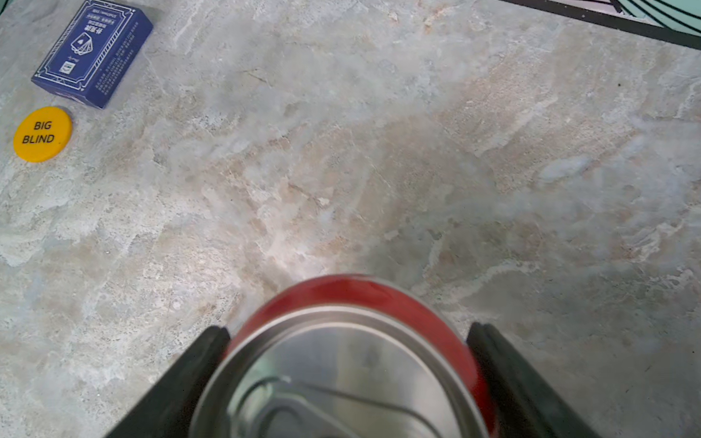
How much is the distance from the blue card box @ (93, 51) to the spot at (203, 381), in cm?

33.0 cm

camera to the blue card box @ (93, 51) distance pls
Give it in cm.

27.8 cm

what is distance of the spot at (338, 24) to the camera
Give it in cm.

29.1 cm

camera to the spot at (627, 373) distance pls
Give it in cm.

19.2 cm

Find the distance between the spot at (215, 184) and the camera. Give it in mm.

246 mm

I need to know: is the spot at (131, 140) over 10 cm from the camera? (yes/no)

yes

